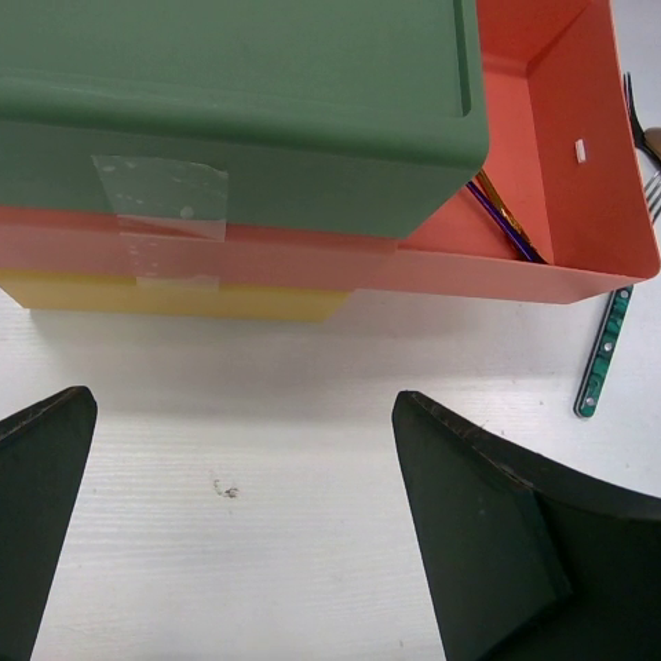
Operator: Left of the end effector or right of it, where's the green drawer at 331,116? Reply in plain English.
Robot: Should be right.
Operator: Need the left-right offset of the pulled-out yellow drawer at 35,289 wrt the fingertips. Reply in plain English.
Robot: That's 119 mm left.
Operator: Approach-axis distance from fingertips to the pulled-out yellow drawer at 35,289, please. Reply in plain English.
Robot: Roughly 125 mm.
Operator: I want to know how far the green drawer at 331,116 is from the camera. Reply in plain English.
Robot: I'd estimate 159 mm.
